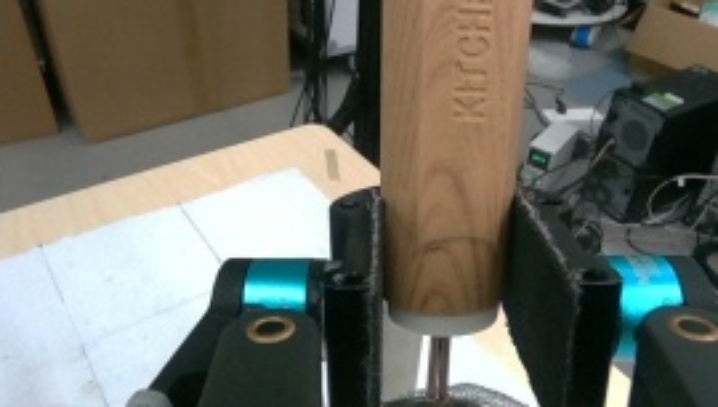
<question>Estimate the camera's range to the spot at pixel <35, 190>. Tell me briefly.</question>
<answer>The camera is 171.1 centimeters from the spot at pixel <35, 190>.</answer>
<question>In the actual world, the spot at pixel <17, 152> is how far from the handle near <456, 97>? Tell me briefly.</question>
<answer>It comes to 207.8 centimeters.</answer>
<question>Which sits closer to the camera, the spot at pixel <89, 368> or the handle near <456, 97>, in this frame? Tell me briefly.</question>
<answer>I'd say the handle near <456, 97>.</answer>
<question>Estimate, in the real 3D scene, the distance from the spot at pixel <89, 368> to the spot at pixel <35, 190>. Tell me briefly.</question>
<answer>Approximately 148.4 centimeters.</answer>
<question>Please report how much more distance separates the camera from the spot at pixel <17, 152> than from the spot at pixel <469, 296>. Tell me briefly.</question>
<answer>Looks like 176.0 centimeters.</answer>
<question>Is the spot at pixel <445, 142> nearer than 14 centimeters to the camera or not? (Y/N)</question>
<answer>Y</answer>
